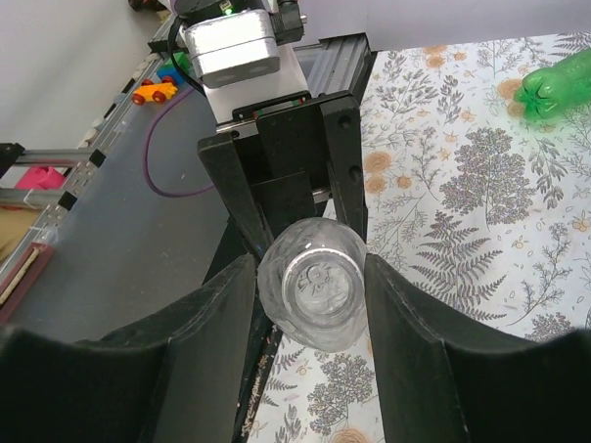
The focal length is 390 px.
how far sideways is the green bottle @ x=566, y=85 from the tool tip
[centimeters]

29.2 cm right

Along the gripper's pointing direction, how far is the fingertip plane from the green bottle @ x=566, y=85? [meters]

~0.316 m

